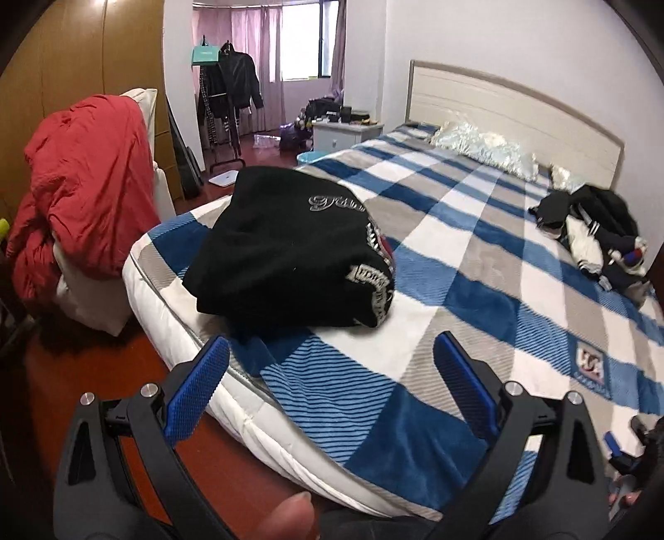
please estimate depth for point (288, 61)
Report lengths in m. Tell me briefly.
Close to 3.05 metres.
Could you check if point (382, 442) is closer to the camera than 0.57 metres? (yes/no)
yes
how far away is point (294, 452) from the camera in this shot
Report lengths in m. Tell me briefly.
About 0.26 metres from the camera.
